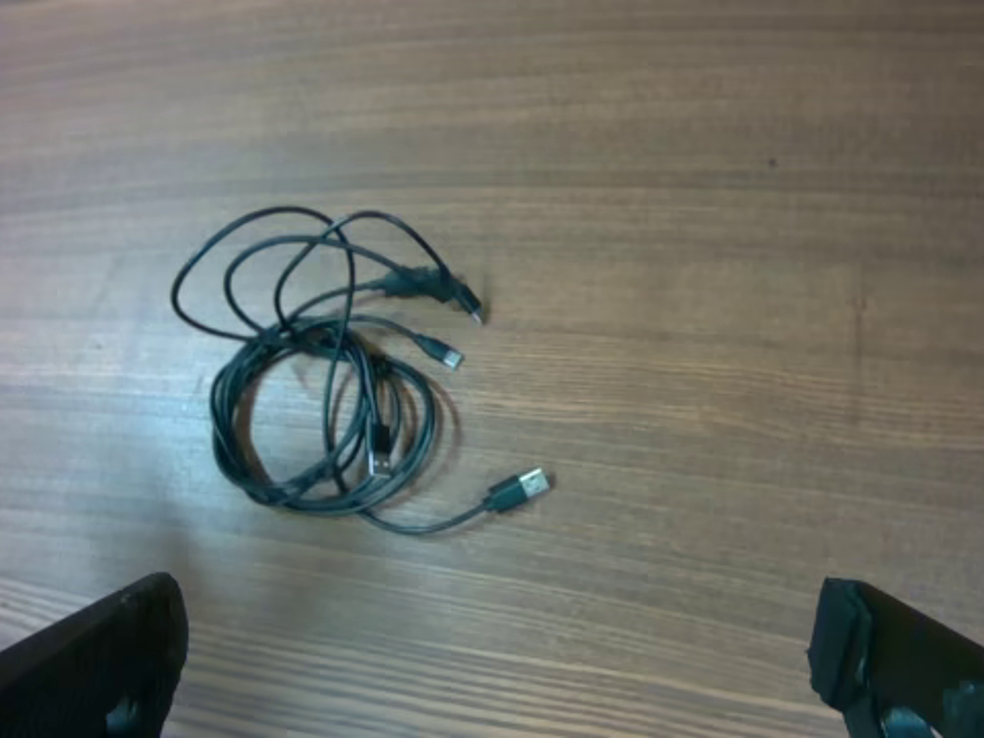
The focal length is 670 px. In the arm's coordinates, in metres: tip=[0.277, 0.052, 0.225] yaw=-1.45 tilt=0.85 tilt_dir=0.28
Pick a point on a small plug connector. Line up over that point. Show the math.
Small plug connector: pixel (519, 488)
Going straight down, the gripper lands at: (602, 641)
Error right in the picture ≈ -0.039 m
Error up in the picture ≈ 0.073 m
Picture right, in the arm's axes = (cos(yaw), sin(yaw)) = (cos(-1.45), sin(-1.45)) = (0.121, -0.993)
Picture up, in the arm's axes = (-sin(yaw), cos(yaw)) = (0.993, 0.121)
Move = error right × picture right + error up × picture up = -0.039 × (0.121, -0.993) + 0.073 × (0.993, 0.121) = (0.068, 0.048) m
Goal = tip + move = (0.277, 0.052) + (0.068, 0.048) = (0.345, 0.100) m
Length of the move = √(0.068² + 0.048²) = 0.083 m
Lined up before moving (within 0.02 m)? 0.083 ≥ 0.02, so no
